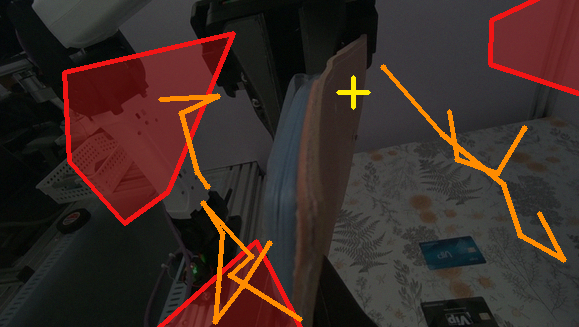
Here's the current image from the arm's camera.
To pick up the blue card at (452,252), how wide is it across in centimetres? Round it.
That'd be about 5 centimetres.

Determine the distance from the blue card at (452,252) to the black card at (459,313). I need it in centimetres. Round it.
Straight line: 10 centimetres.

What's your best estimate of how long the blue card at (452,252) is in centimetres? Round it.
Probably 9 centimetres.

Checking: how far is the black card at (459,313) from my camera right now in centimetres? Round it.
The depth is 40 centimetres.

